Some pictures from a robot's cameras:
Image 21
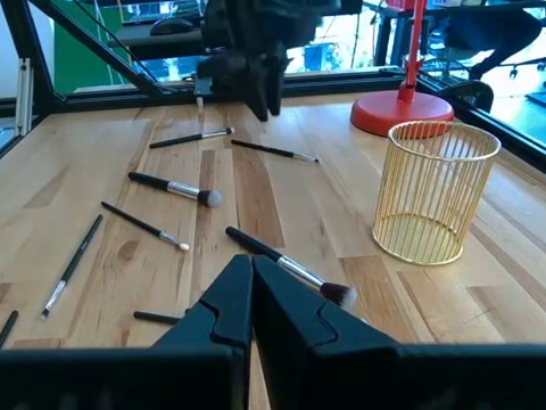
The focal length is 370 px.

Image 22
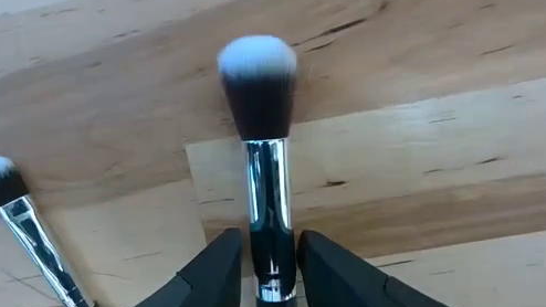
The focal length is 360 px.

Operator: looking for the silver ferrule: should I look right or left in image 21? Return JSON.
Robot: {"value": "left"}
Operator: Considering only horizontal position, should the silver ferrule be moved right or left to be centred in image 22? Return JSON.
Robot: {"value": "right"}
